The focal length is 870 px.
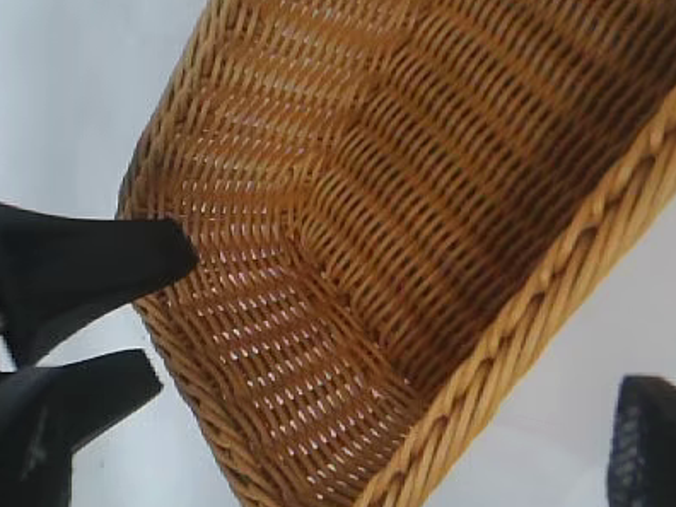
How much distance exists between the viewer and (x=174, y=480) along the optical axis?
0.48 meters

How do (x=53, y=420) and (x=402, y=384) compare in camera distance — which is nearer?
(x=53, y=420)

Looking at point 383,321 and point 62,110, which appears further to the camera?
point 62,110

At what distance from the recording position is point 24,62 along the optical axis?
23.77 inches

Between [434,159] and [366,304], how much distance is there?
6.9 cm

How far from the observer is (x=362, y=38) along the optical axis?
0.35 metres

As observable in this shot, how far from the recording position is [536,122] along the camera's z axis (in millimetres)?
318

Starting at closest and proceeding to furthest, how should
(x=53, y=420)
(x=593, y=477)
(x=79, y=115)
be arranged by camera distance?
(x=53, y=420) → (x=593, y=477) → (x=79, y=115)

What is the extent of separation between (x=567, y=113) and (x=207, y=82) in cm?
13.5

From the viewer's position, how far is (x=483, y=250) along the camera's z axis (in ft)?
1.09

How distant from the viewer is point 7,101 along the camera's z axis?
2.032ft

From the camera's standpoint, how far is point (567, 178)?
12.20 inches

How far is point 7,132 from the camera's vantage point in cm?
61.8

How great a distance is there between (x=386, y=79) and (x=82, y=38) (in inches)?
10.65

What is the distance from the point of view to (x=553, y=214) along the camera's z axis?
0.31 m

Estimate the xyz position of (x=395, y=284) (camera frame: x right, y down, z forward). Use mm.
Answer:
(24, 13, 361)

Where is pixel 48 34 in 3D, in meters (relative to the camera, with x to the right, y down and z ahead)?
(-0.194, -0.147, 0.583)

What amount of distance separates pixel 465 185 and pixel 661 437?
237mm

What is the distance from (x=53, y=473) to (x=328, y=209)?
27.7 cm

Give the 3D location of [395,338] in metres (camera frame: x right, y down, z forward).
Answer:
(0.023, 0.035, 0.360)

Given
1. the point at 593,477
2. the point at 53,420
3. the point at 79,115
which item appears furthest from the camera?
the point at 79,115

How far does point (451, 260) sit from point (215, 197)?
0.10 meters

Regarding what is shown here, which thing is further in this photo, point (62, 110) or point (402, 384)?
point (62, 110)
